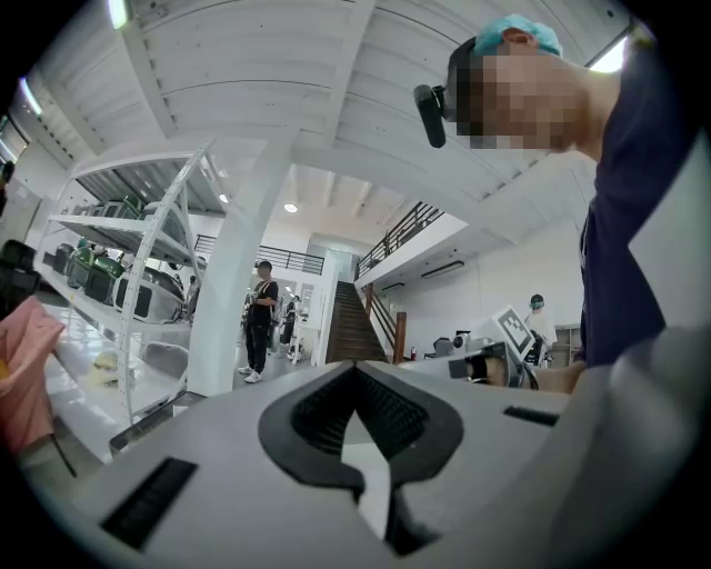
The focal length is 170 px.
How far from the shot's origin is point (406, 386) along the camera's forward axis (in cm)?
7.2

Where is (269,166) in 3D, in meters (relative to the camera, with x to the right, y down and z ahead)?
(-0.632, -0.853, 0.992)

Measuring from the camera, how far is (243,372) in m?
1.80

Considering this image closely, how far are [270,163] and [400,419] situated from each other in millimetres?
1475

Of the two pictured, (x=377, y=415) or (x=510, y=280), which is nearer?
(x=377, y=415)

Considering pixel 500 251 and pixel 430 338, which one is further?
pixel 430 338

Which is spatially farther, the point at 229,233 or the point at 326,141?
the point at 326,141

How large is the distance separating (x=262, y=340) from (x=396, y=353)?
7.678 ft

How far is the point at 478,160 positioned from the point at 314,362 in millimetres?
3627

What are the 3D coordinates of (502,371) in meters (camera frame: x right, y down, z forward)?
(0.168, 0.102, 0.143)

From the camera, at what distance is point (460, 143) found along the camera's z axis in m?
1.07

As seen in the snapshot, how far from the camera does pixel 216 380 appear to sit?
2.293 ft

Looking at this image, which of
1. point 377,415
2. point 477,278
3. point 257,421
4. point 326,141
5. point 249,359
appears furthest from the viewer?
point 477,278

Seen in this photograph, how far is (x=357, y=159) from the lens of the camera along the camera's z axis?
1303mm

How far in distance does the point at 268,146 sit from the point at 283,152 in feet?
0.49

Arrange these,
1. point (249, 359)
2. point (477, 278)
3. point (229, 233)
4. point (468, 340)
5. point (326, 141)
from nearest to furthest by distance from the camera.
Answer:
point (468, 340)
point (229, 233)
point (326, 141)
point (249, 359)
point (477, 278)

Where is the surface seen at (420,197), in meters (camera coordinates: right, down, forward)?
(0.696, -0.937, 1.641)

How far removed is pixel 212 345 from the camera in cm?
73.0

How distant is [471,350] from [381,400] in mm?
182

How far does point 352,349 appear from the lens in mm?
3101

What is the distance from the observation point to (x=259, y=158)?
969mm

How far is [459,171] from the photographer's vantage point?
1347 mm

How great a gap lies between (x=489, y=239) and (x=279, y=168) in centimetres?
302.7
